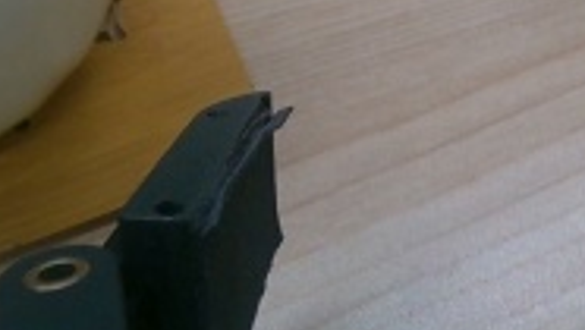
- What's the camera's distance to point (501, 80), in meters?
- 0.167 meters
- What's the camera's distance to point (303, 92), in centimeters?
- 17.1 centimeters
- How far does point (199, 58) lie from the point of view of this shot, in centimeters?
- 17.5 centimeters
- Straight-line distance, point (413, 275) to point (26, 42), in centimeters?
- 8.8 centimeters
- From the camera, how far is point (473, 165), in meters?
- 0.157 meters
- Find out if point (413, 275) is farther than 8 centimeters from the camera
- yep
